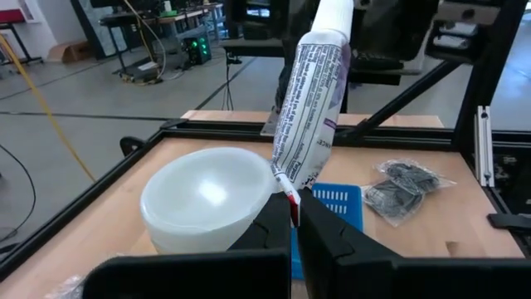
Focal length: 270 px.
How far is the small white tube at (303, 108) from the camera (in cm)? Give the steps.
Physical span ≈ 2.2 cm
Edge pixels: (284, 104), (337, 116)
Span in the image = sqrt((337 - 284)^2 + (116 - 104)^2) = 54 px
Depth = focal length * physical span / span in the image = 270 * 2.2 / 54 = 11.0 cm
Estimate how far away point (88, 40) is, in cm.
522.7
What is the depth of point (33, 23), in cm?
509.9
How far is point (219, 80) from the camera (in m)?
3.995
